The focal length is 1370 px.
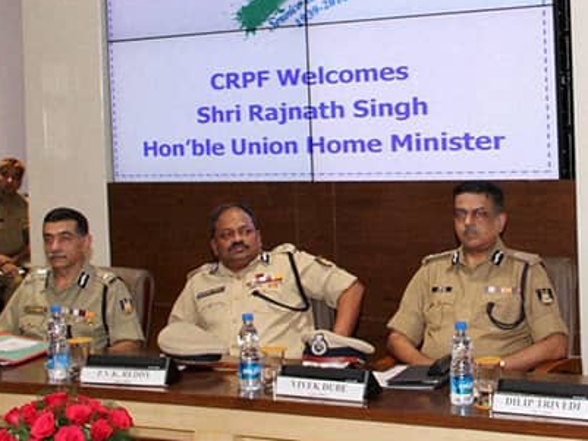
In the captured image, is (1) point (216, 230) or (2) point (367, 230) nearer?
(1) point (216, 230)

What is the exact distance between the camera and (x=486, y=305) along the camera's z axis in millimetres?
4608

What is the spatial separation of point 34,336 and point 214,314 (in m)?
0.65

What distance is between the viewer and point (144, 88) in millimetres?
6727

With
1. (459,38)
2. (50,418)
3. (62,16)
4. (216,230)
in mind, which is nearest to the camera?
(50,418)

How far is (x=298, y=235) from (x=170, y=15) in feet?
4.15

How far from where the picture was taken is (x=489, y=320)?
15.1 ft

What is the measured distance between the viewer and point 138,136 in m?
6.76

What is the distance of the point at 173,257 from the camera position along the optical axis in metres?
6.64

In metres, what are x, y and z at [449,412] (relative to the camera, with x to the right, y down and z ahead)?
(0.37, 0.46, 3.30)

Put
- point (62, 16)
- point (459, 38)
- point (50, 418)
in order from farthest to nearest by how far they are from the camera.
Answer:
1. point (62, 16)
2. point (459, 38)
3. point (50, 418)

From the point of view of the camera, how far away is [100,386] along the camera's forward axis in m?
3.93

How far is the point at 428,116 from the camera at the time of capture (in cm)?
583

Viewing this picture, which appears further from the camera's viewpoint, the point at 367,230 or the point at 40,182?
the point at 40,182

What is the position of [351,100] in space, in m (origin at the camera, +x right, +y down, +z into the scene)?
(0.25, -0.53, 6.06)

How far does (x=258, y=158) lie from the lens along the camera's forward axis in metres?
6.36

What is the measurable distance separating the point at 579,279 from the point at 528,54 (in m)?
0.94

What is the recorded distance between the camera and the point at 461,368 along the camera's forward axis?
3.40 meters

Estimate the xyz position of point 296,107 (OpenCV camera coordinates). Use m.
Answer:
(0.01, -0.51, 6.23)

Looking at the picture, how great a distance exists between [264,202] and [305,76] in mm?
610

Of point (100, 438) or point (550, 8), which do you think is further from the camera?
point (550, 8)

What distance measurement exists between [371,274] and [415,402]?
260cm

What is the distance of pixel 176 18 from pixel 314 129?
3.08 ft
